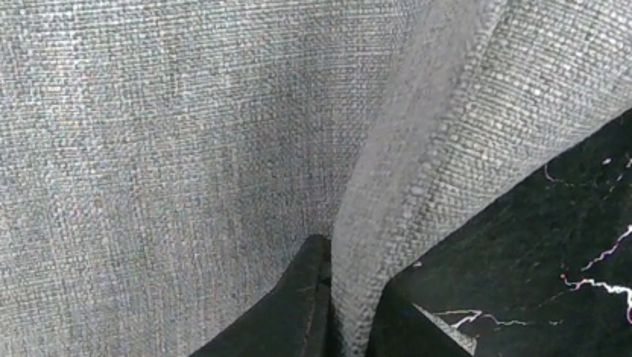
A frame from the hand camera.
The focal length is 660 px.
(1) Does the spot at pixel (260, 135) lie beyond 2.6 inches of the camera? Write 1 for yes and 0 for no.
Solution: 1
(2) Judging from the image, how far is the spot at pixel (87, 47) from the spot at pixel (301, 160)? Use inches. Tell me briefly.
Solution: My estimate is 2 inches.
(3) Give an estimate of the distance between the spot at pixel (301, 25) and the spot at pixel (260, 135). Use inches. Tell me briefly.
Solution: I get 1 inch.
